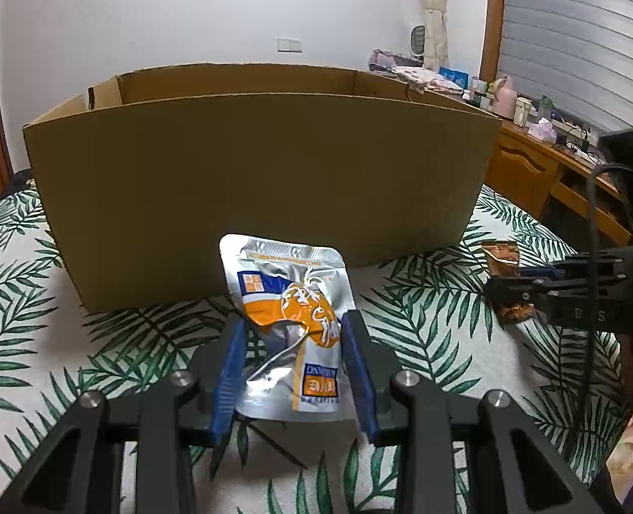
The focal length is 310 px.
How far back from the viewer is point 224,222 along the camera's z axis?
0.158 metres

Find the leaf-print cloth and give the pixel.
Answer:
(20,335)

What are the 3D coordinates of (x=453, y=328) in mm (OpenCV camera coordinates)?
(92, 49, 192)

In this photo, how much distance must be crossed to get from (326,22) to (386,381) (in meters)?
2.253

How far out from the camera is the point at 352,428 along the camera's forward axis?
13.3 cm

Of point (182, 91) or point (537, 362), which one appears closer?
point (537, 362)

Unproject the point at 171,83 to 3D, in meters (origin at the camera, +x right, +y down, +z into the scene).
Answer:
(-0.159, -0.192, 0.278)

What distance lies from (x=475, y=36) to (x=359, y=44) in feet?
2.795

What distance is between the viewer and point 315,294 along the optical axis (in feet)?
0.438

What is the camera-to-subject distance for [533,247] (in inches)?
11.43

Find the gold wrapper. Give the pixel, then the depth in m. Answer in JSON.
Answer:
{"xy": [505, 264], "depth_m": 0.211}

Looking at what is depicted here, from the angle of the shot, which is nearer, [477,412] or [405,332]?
[477,412]

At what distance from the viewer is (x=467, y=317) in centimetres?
20.0

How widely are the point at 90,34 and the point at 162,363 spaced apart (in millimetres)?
2007

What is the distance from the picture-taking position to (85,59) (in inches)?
45.26

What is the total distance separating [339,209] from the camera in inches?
7.24

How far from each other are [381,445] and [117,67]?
2.046m

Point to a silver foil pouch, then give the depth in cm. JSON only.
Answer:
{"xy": [292, 330], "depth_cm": 11.4}

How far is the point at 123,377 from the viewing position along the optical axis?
133mm

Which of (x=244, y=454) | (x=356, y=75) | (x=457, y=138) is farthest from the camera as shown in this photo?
(x=356, y=75)

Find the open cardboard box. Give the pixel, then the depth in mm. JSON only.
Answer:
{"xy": [260, 188], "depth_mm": 153}
